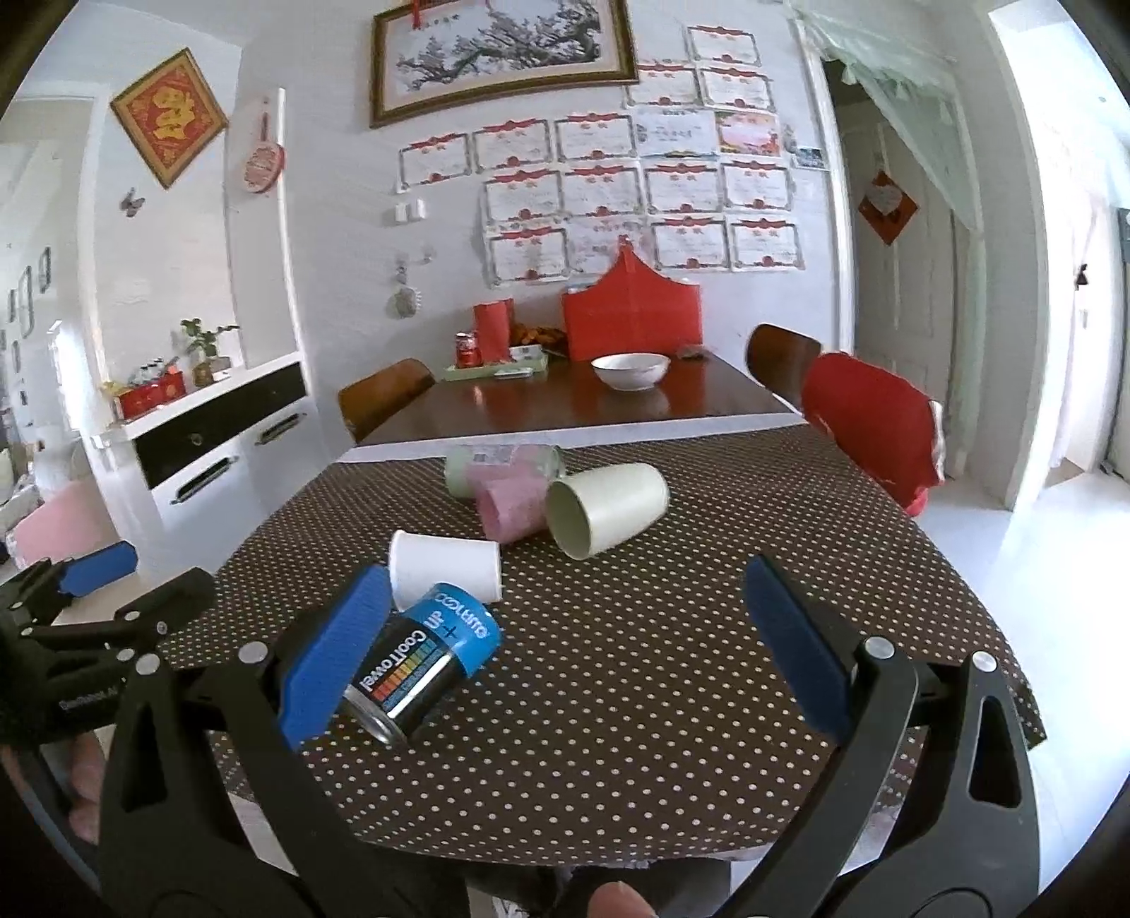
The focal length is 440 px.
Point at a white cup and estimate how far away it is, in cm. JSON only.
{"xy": [594, 511], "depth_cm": 37.0}
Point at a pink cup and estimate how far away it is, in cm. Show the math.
Location: (512, 505)
Edges: (510, 477), (520, 539)
Size in the image = √((520 − 510)² + (539 − 477)²) = 63 px
Actual size ≈ 6.3 cm
Distance = focal length × actual size / size in the image = 440 × 6.3 / 63 = 44.0 cm
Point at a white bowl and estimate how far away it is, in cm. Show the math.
Location: (626, 371)
Edges: (595, 372), (667, 372)
Size in the image = 667 − 595 = 72 px
Actual size ≈ 15.5 cm
Distance = focal length × actual size / size in the image = 440 × 15.5 / 72 = 94.7 cm
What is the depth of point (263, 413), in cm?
127.2
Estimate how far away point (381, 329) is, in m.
1.481
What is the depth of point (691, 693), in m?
0.245
